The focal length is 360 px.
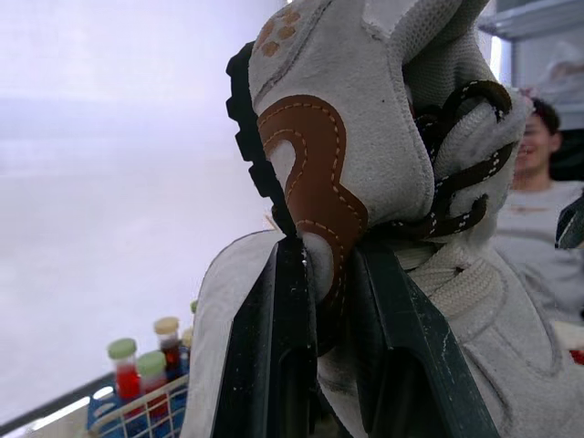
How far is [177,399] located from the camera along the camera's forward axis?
1.582ft

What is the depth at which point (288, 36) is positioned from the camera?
0.323 ft

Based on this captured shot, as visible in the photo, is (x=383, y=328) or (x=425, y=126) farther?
(x=425, y=126)

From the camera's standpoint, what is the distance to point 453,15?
0.080 meters

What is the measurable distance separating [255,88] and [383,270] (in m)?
0.065

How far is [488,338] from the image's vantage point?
0.096m

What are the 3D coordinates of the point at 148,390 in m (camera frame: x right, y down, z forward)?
(-0.200, 0.236, 0.482)

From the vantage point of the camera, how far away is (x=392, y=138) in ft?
0.257

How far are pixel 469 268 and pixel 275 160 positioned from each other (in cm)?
6.1

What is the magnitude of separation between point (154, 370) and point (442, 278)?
1.569ft

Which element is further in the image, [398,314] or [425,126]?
[425,126]

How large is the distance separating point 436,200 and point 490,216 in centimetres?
2.2

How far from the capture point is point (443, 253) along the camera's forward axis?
0.098m

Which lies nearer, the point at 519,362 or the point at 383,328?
the point at 383,328

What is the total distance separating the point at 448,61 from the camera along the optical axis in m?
0.092

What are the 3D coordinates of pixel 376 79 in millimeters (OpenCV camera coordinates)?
(18, -31, 81)

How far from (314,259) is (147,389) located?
1.651 ft

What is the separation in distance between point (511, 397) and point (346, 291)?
5.1 cm

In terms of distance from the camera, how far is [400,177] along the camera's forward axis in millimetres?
79

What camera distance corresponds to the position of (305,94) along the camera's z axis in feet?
0.293

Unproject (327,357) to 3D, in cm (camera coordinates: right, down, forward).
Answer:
(0.8, 3.4, 8.5)
